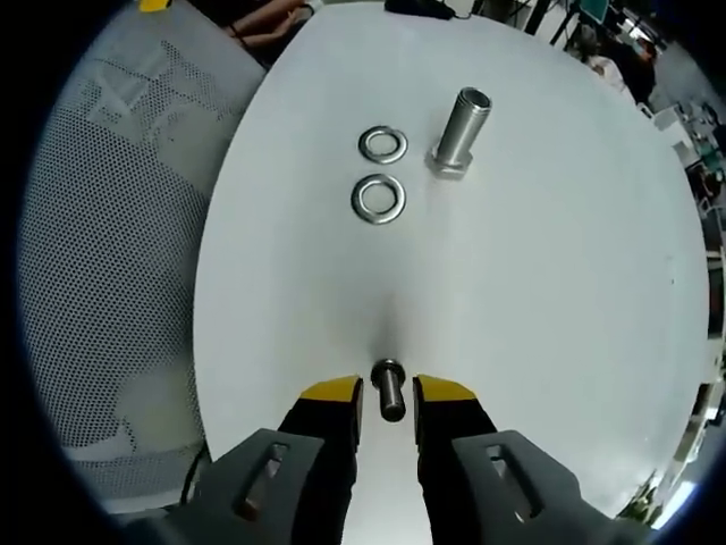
the surface at (195, 136) camera depth (centimeters) = 15.8
straight-line distance the surface at (304, 296) to the white counter seen at (545, 295) (centimeters) = 16.9
range to the white counter seen at (545, 295) (centimeters) = 14.4
the surface at (311, 325) to the surface at (195, 136) dist (centimeters) = 21.6
the surface at (311, 325) depth estimate (centimeters) = 14.3
the surface at (304, 296) distance from lens (centimeters) = 14.6
the surface at (273, 94) depth (from camera) (centimeters) = 17.7
spatial distance the surface at (506, 231) to the surface at (273, 94) (centimeters) = 24.7
